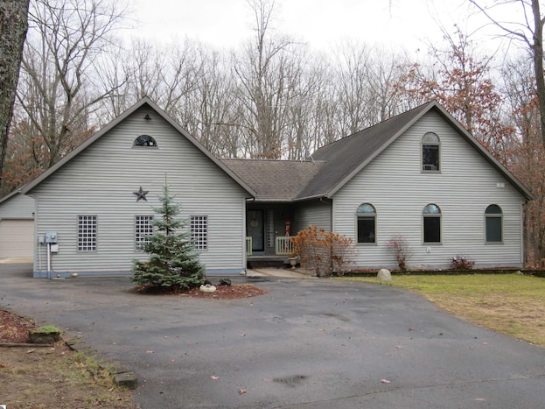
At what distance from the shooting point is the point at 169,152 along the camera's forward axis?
19.5m

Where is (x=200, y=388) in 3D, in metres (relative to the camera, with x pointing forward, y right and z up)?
(5.91, -0.80, -2.05)

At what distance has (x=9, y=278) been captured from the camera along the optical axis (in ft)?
59.7

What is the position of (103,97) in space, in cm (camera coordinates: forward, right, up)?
(3376, -1076, 680)

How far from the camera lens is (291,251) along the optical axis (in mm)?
23321

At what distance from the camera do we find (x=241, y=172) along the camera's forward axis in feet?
83.2

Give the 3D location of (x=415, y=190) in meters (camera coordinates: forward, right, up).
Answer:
(21.52, 5.80, 0.57)

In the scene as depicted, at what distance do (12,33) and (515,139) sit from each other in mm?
32271

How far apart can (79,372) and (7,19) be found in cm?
414

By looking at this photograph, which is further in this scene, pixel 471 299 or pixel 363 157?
pixel 363 157

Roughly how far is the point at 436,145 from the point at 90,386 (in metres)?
18.8

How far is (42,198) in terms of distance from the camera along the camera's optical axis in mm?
18458

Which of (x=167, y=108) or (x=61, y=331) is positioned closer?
(x=61, y=331)

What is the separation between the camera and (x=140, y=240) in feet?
63.5

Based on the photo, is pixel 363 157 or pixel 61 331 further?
pixel 363 157

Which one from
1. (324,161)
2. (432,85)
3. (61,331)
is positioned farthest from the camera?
(432,85)

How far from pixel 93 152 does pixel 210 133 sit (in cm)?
2066

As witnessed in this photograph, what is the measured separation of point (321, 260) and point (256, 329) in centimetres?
1131

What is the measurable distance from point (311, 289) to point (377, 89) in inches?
1082

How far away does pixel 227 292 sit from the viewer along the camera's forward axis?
549 inches

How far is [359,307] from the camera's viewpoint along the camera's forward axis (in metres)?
12.1

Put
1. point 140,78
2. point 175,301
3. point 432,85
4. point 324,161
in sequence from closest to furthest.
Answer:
point 175,301
point 324,161
point 432,85
point 140,78

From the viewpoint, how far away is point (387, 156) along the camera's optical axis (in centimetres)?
2115
